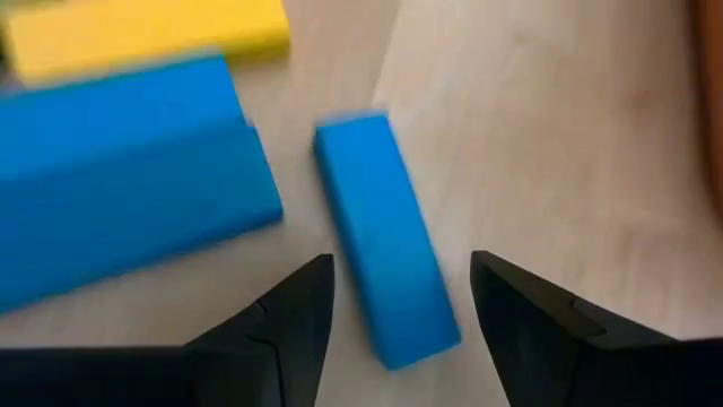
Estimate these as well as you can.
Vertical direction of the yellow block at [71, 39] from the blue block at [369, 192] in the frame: up
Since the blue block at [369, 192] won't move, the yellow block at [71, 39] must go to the right in the image to meet it.
